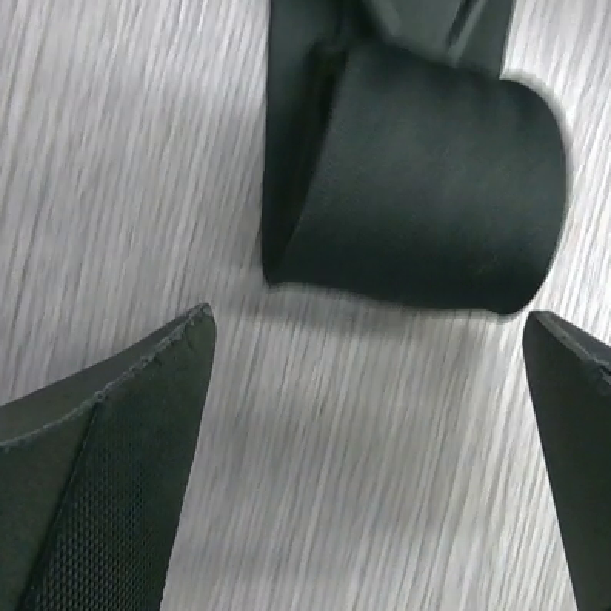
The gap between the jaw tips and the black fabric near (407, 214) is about 41 millimeters.
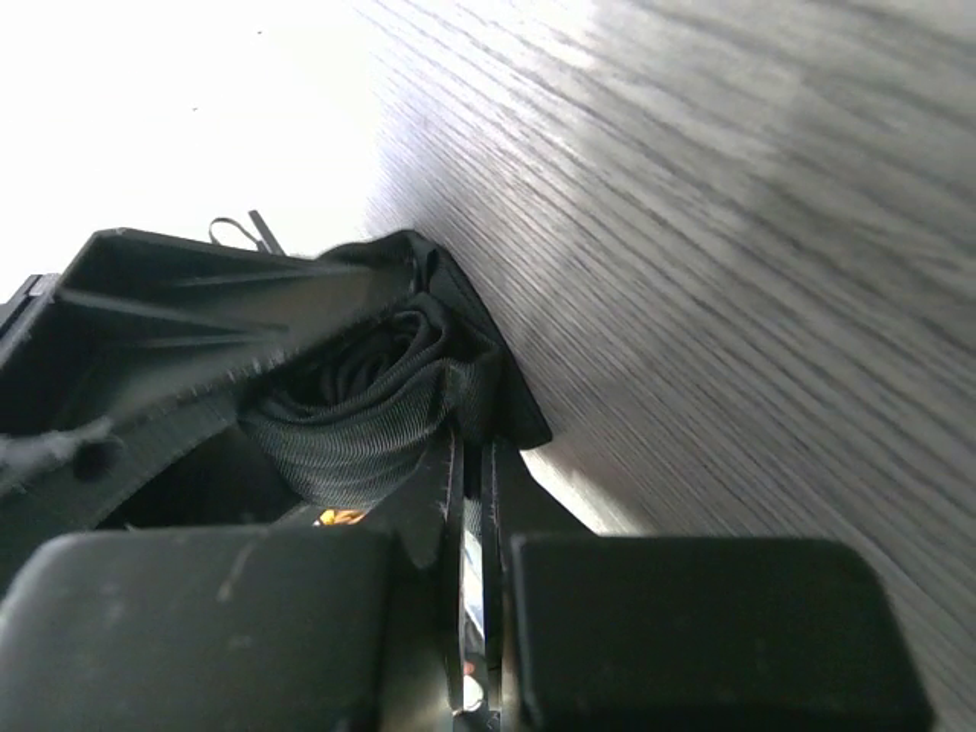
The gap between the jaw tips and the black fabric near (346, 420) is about 36 millimeters.
